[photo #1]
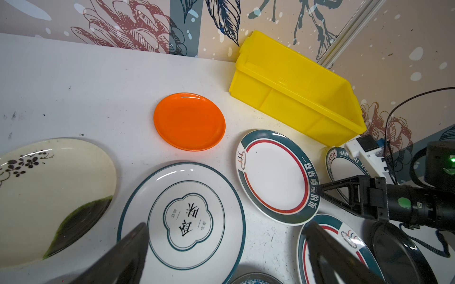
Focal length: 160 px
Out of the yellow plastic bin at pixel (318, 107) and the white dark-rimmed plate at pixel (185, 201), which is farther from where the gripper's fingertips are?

The yellow plastic bin.

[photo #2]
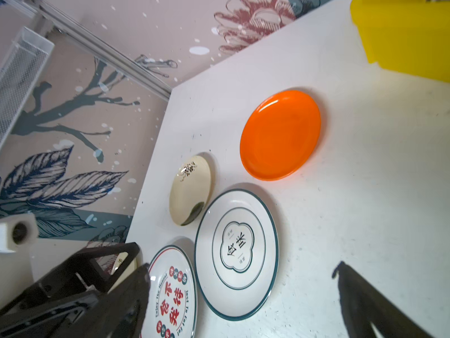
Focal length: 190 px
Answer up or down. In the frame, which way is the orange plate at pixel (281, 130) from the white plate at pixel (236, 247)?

Up.

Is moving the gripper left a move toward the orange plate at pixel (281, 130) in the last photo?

Nope.

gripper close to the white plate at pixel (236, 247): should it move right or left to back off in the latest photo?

Right.

